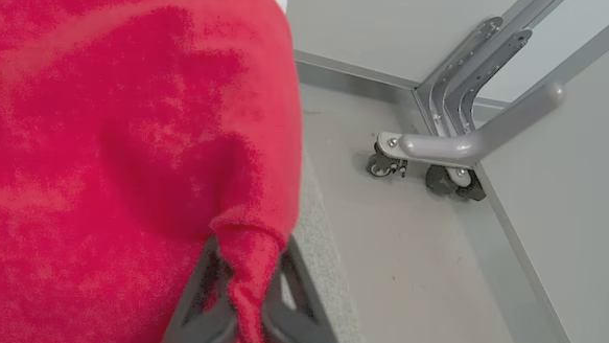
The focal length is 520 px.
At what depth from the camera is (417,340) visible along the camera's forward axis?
62.8 cm

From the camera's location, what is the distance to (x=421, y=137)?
800 mm

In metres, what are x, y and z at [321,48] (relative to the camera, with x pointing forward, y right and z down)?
(0.811, 0.023, -0.187)

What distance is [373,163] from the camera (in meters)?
0.77

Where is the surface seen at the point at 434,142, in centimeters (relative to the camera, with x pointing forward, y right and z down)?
(80.5, 19.0, -4.2)

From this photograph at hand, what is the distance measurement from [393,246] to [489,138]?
249 millimetres

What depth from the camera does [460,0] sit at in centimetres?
80.0

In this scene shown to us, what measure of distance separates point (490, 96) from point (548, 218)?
288mm

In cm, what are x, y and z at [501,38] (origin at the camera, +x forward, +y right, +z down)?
(86.3, 30.6, -20.8)

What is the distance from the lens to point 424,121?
91.2 cm

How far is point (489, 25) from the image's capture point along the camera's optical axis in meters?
0.85

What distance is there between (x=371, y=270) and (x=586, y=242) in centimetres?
27.5

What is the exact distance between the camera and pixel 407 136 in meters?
0.79

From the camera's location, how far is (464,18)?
0.83 meters

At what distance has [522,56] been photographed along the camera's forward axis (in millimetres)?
906
